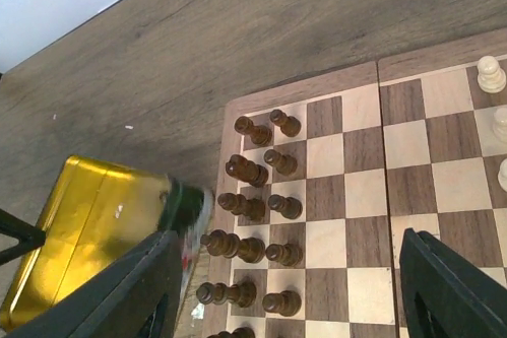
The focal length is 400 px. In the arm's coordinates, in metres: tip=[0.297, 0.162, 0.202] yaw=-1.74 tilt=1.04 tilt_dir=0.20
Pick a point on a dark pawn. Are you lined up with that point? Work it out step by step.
Dark pawn: at (289, 123)
Spot straight below the gripper: (451, 297)
Gap right in the picture ≈ -0.089 m
Gap up in the picture ≈ 0.122 m
Picture right, in the arm's axes = (cos(yaw), sin(yaw)) = (cos(-1.74), sin(-1.74)) = (-0.168, -0.986)
Picture up, in the arm's axes = (-sin(yaw), cos(yaw)) = (0.986, -0.168)
Move = gap right × picture right + gap up × picture up = -0.089 × (-0.168, -0.986) + 0.122 × (0.986, -0.168) = (0.135, 0.067) m
Target = tip + move = (0.297, 0.162) + (0.135, 0.067) = (0.432, 0.229) m
Length of the move = √(0.135² + 0.067²) = 0.151 m
Lined up (within 0.02 m)? 0.151 ≥ 0.02, so no
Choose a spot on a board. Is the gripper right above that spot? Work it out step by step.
Board: at (397, 150)
Spot straight below the gripper: (451, 297)
Gap right in the picture ≈ -0.013 m
Gap up in the picture ≈ 0.088 m
Picture right, in the arm's axes = (cos(yaw), sin(yaw)) = (cos(-1.74), sin(-1.74)) = (-0.168, -0.986)
Picture up, in the arm's axes = (-sin(yaw), cos(yaw)) = (0.986, -0.168)
Move = gap right × picture right + gap up × picture up = -0.013 × (-0.168, -0.986) + 0.088 × (0.986, -0.168) = (0.089, -0.002) m
Target = tip + move = (0.297, 0.162) + (0.089, -0.002) = (0.386, 0.160) m
Length of the move = √(0.089² + (-0.002)²) = 0.089 m
Lined up (within 0.02 m)? 0.089 ≥ 0.02, so no
